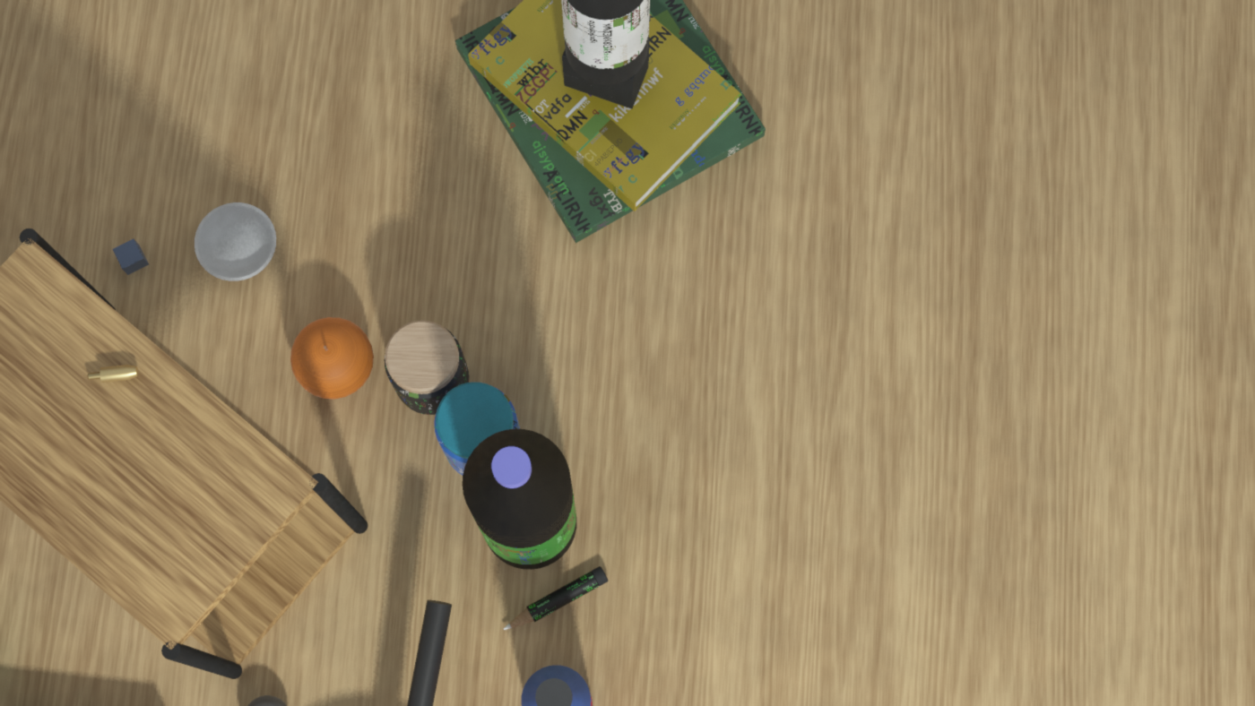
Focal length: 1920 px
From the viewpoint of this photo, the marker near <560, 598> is 174 centimetres away.
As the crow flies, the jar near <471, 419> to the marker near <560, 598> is 19 centimetres.
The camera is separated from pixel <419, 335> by 171 centimetres.
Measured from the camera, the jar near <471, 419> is 168 centimetres away.
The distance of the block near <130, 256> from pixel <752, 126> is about 60 centimetres.
